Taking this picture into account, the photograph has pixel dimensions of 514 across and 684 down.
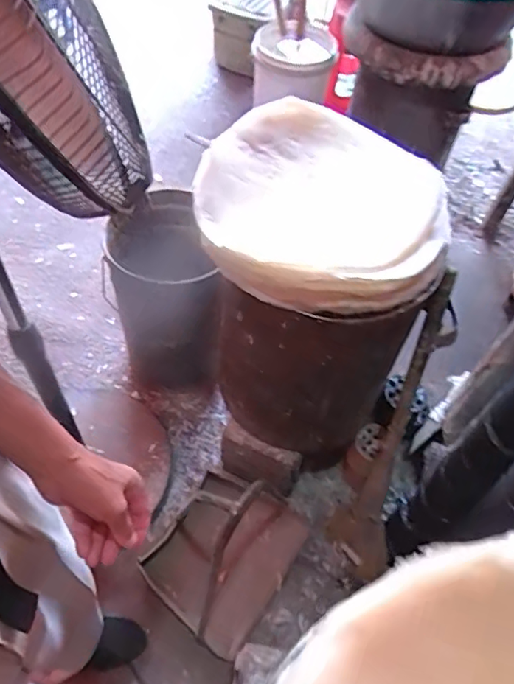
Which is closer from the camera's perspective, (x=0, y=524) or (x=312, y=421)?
(x=0, y=524)

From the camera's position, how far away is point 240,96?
7.115 feet

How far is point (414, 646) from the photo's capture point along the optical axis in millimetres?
326

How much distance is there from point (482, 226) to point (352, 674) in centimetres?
189.8

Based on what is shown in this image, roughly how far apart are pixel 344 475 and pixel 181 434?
422 millimetres

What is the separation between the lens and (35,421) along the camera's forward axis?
1.545ft

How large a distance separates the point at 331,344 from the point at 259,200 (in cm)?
25.0

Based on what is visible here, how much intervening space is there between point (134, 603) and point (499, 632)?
0.976 metres

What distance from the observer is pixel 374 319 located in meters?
0.809

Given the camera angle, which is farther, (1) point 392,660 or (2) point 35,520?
(2) point 35,520

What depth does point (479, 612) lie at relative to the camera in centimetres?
32.9

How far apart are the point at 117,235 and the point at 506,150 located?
6.374 ft

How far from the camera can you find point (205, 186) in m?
0.818

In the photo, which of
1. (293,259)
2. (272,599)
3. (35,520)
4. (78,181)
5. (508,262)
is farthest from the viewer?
(508,262)

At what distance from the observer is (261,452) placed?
3.887 ft

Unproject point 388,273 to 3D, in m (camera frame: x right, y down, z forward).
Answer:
(0.180, -0.093, 0.745)

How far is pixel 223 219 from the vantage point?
80.7 cm

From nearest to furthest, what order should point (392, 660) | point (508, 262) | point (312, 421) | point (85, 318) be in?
1. point (392, 660)
2. point (312, 421)
3. point (85, 318)
4. point (508, 262)

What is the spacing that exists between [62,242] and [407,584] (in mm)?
1603

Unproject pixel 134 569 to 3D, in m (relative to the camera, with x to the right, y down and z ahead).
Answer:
(-0.265, 0.493, 1.160)

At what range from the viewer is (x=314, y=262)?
0.757 metres

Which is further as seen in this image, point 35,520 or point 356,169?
point 356,169

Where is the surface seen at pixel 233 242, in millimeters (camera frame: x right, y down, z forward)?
(-35, -145, 792)
